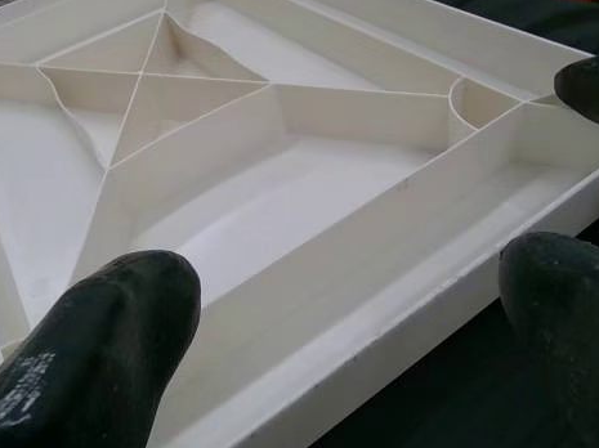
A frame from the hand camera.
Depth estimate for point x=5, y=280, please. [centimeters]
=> 22 centimeters
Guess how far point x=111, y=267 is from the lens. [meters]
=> 0.08 meters
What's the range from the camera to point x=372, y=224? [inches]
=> 8 inches
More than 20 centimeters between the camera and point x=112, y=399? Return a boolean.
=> False
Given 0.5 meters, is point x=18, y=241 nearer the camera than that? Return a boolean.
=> True
